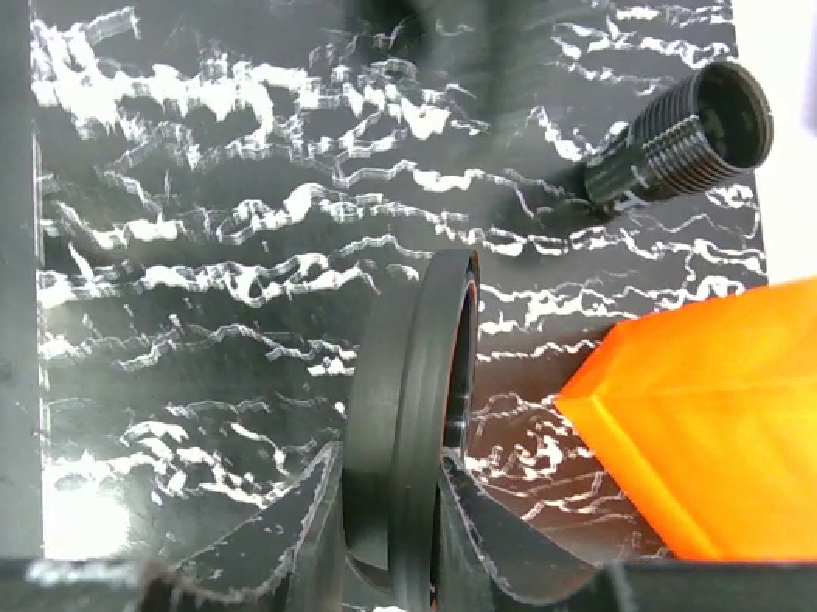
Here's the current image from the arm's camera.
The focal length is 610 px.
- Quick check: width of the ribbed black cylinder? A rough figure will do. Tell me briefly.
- From the image, the width of the ribbed black cylinder is estimated at 3 inches.
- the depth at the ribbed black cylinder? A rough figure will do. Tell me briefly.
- The ribbed black cylinder has a depth from the camera of 18 inches.
